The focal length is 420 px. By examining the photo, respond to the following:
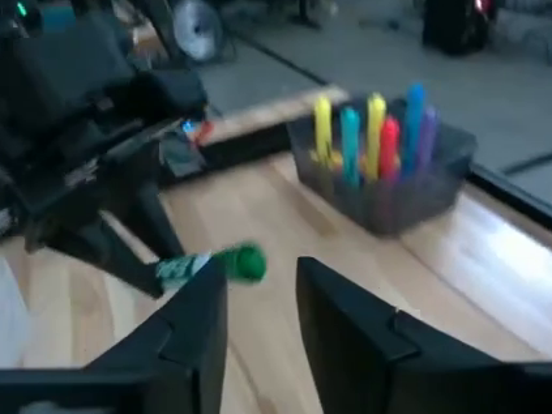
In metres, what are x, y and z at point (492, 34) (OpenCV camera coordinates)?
(1.622, -1.302, 3.372)

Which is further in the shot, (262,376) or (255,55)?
(255,55)

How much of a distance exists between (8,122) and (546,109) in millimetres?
2871

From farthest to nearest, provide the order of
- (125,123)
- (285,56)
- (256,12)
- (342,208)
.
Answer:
1. (256,12)
2. (285,56)
3. (342,208)
4. (125,123)

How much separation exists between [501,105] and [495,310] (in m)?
2.565

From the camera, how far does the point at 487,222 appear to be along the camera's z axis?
0.490 metres

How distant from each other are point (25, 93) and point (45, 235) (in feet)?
0.238

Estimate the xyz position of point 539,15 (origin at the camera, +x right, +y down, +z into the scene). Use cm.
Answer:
(185.3, -135.9, 319.4)

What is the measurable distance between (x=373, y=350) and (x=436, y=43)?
380.3cm

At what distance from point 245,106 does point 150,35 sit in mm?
1494

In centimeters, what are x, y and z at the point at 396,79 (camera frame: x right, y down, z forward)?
(83.7, -90.5, 310.1)

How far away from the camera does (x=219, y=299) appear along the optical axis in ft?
0.268

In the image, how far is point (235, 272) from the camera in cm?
19.6

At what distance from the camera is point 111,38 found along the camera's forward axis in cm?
18.3

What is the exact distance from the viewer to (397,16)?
4.357m

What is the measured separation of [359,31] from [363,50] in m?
0.547

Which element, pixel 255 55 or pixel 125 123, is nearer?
pixel 125 123

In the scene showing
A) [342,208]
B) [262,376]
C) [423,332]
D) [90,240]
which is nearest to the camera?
[423,332]

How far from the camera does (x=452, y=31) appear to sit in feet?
10.708

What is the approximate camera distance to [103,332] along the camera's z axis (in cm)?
40.1

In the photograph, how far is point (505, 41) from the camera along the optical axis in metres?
3.451

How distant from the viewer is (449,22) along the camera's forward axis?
3.263 m

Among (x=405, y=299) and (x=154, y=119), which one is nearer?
(x=154, y=119)
